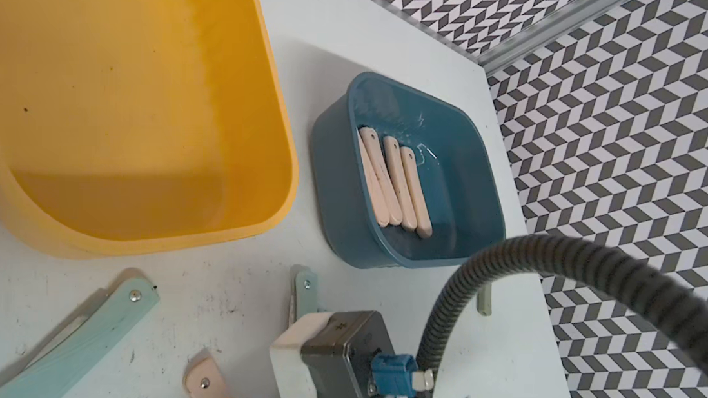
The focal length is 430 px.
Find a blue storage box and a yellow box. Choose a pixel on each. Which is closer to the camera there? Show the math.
Blue storage box: at (382, 104), depth ≈ 43.8 cm
Yellow box: at (137, 144), depth ≈ 28.3 cm
Compare the depths: 28.3 < 43.8
Closer to the camera: yellow box
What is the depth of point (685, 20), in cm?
63.1
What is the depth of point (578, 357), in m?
0.729
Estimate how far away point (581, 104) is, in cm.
72.9
